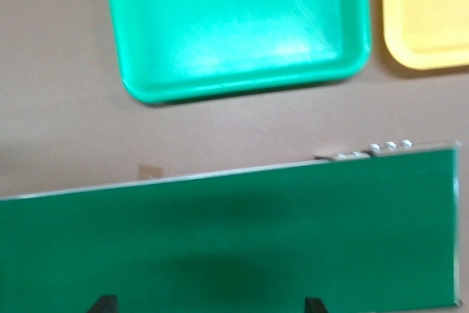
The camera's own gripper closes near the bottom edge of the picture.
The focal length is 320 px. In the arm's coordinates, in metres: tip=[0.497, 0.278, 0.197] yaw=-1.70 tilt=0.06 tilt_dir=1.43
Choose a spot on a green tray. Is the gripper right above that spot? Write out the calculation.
Green tray: pixel (197, 44)
Spot straight below the gripper: (230, 237)
Error right in the picture ≈ -0.038 m
Error up in the picture ≈ 0.194 m
Picture right, in the arm's axes = (cos(yaw), sin(yaw)) = (cos(-1.70), sin(-1.70)) = (-0.129, -0.992)
Picture up, in the arm's axes = (-sin(yaw), cos(yaw)) = (0.992, -0.129)
Move = error right * picture right + error up * picture up = -0.038 * (-0.129, -0.992) + 0.194 * (0.992, -0.129) = (0.197, 0.013) m
Target = tip + move = (0.497, 0.278) + (0.197, 0.013) = (0.694, 0.291) m
Length of the move = sqrt(0.197^2 + 0.013^2) = 0.197 m
Lined up (within 0.02 m)? 0.197 >= 0.02, so no
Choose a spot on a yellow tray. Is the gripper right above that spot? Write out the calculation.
Yellow tray: pixel (435, 29)
Spot straight below the gripper: (230, 237)
Error right in the picture ≈ 0.210 m
Error up in the picture ≈ 0.203 m
Picture right, in the arm's axes = (cos(yaw), sin(yaw)) = (cos(-1.70), sin(-1.70)) = (-0.129, -0.992)
Picture up, in the arm's axes = (-sin(yaw), cos(yaw)) = (0.992, -0.129)
Move = error right * picture right + error up * picture up = 0.210 * (-0.129, -0.992) + 0.203 * (0.992, -0.129) = (0.174, -0.235) m
Target = tip + move = (0.497, 0.278) + (0.174, -0.235) = (0.671, 0.043) m
Length of the move = sqrt(0.174^2 + (-0.235)^2) = 0.292 m
Lined up (within 0.02 m)? 0.292 >= 0.02, so no
